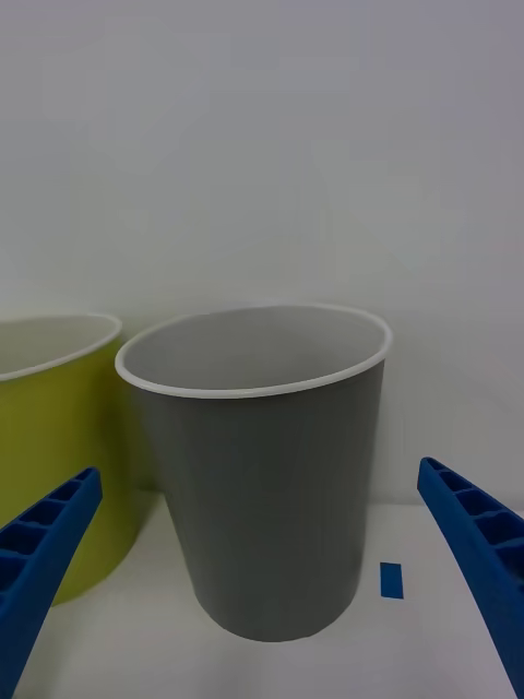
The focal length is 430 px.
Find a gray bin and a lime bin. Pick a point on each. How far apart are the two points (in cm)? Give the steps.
Gray bin: pixel (269, 470), depth: about 26.3 cm
Lime bin: pixel (66, 436), depth: about 33.8 cm
Offset across the image: about 16.0 cm
Depth offset = 33.8 - 26.3 = 7.5 cm
Total distance = sqrt(offset across the image^2 + depth offset^2) = sqrt(16.0^2 + 7.5^2) = 17.7 cm
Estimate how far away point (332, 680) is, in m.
0.304
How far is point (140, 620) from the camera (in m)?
0.360
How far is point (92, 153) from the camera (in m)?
0.400
